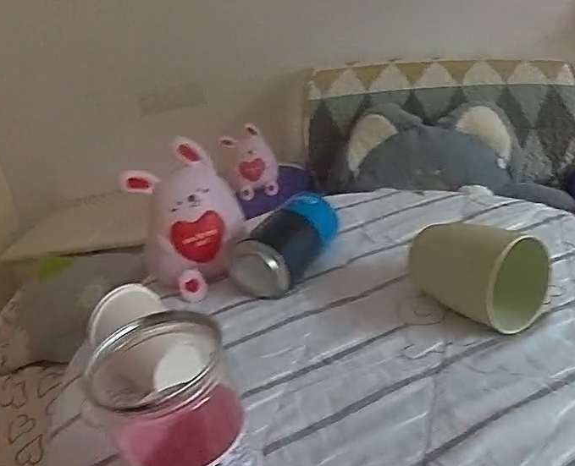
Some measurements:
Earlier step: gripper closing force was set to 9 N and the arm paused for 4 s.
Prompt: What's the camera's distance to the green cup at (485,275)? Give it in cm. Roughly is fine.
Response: ~35 cm

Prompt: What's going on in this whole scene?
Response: A white cloth with grey stripes holds a pink rabbit with a red heart, a blue and black cylinder on its side, and a pale green cup tipped over. A clear container with a metallic-looking rim and something pink low down is in the foreground. Behind them are a smaller rabbit, a grey plush with round ears and a backrest with a geometric pattern against a plain wall.

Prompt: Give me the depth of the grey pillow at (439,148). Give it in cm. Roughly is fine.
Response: ~107 cm

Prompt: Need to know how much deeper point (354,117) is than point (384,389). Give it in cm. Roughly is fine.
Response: ~91 cm

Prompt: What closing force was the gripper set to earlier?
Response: The gripper's closing force was set to 9 N.

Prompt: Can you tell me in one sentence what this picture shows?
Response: Two pink rabbit figures, a cylinder lying on its side, a tipped-over cup and a clear container sit on or around a striped white cloth.

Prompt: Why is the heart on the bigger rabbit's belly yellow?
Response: It's red, not yellow.

